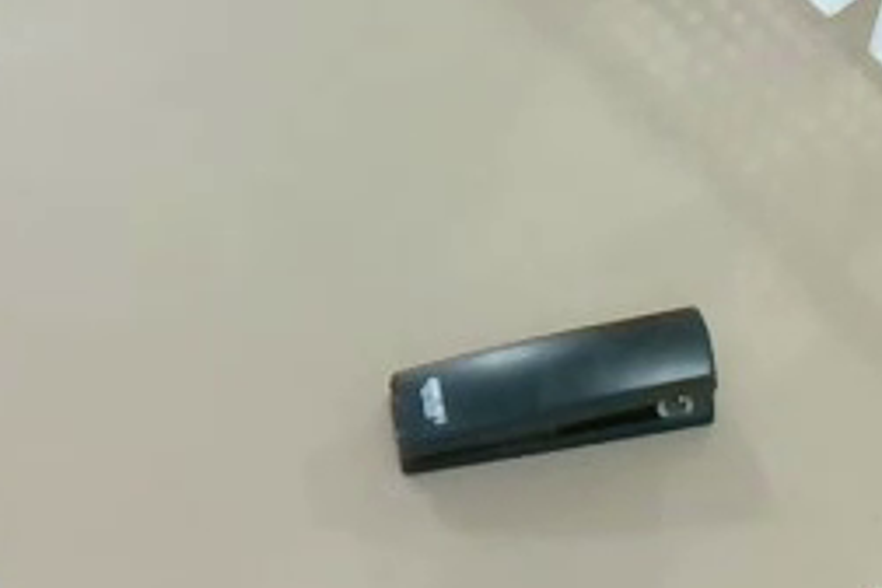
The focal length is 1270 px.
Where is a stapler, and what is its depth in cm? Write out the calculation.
Pixel: (558, 390)
Endpoints: (395, 421), (711, 363)
Size in pixels = √((711 - 395)² + (421 - 363)²) = 321 px
Real size ≈ 11.2 cm
Depth = focal length × real size / size in pixels = 1270 × 11.2 / 321 = 44.3 cm
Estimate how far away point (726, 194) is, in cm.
51.0
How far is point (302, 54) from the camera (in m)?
0.538
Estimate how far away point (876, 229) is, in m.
0.503
